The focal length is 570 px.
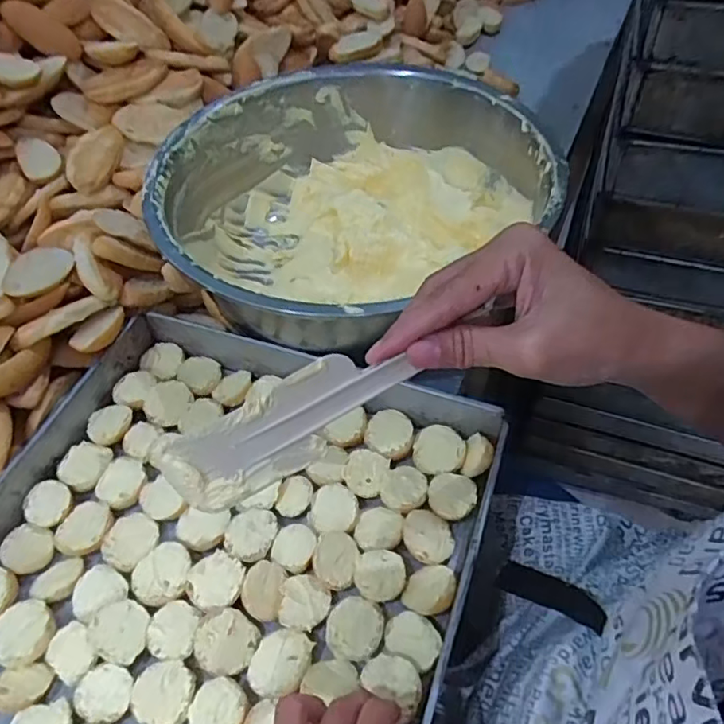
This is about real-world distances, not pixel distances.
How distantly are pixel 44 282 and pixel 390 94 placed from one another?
42.1 centimetres

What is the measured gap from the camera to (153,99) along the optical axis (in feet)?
2.096

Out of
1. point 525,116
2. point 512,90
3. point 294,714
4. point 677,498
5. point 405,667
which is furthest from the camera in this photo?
point 677,498

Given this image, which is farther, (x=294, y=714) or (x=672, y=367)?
(x=294, y=714)

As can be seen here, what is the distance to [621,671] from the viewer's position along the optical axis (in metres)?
0.232

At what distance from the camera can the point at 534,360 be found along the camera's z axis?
9.84 inches

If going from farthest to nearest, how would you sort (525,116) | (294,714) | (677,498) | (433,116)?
(677,498) → (433,116) → (525,116) → (294,714)

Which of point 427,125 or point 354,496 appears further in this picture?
point 427,125

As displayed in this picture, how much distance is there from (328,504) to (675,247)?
0.425m

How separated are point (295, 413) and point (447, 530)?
23.6 cm

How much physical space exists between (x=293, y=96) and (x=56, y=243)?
1.002 feet

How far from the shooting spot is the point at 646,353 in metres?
0.260

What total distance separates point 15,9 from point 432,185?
486 millimetres

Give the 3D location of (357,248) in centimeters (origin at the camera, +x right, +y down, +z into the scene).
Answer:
(-0.5, -12.0, 60.2)

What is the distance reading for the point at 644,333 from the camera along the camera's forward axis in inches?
10.17

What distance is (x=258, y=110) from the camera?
652 millimetres

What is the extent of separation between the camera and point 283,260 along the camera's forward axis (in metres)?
0.653

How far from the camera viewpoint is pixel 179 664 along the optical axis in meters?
0.397

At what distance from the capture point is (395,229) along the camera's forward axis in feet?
2.080

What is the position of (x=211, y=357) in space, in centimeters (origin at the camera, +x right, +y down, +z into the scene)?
(-14.8, -0.4, 56.1)

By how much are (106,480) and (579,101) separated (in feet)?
3.247

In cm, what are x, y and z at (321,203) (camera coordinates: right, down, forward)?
(-4.8, -18.6, 66.8)
